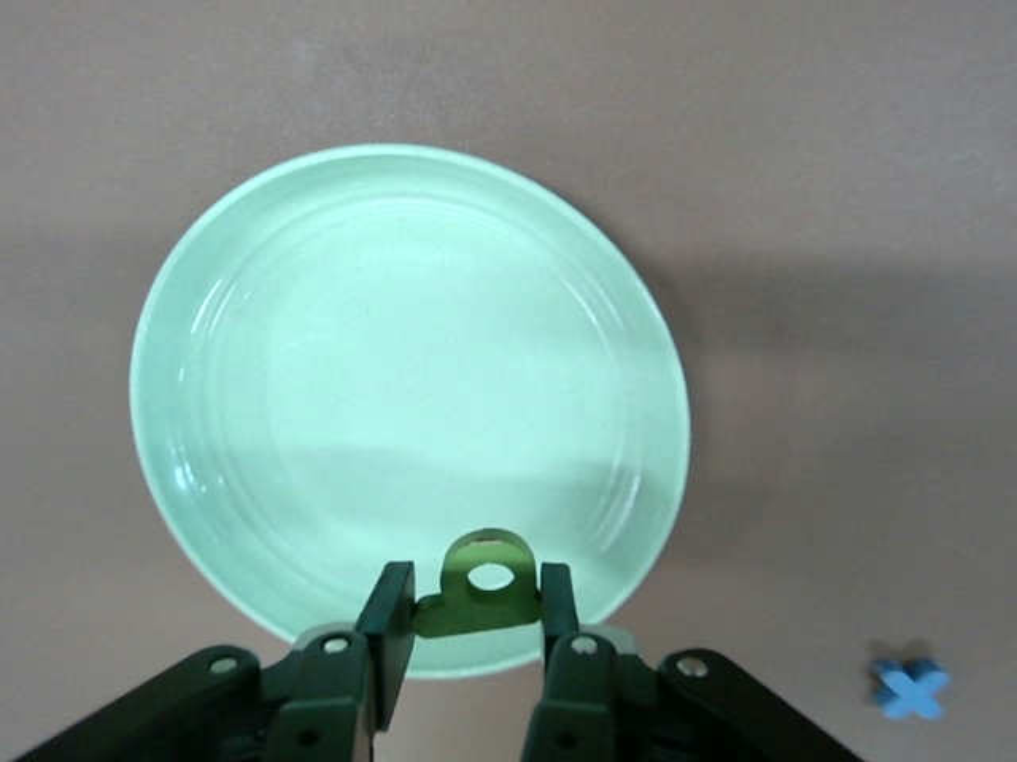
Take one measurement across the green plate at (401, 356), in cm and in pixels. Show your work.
Real size ≈ 19.3 cm
Edges: (130, 403), (681, 371)
Size in pixels = √((681 − 130)² + (403 − 371)²) = 552 px
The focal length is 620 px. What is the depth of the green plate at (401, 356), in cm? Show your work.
Distance = focal length × real size ÷ size in pixels = 620 × 19.3 ÷ 552 = 21.7 cm
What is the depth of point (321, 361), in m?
0.234
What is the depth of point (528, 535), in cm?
24.6
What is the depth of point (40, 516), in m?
0.271
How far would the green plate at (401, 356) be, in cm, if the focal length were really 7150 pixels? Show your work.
Distance = focal length × real size ÷ size in pixels = 7150 × 19.3 ÷ 552 = 250.0 cm
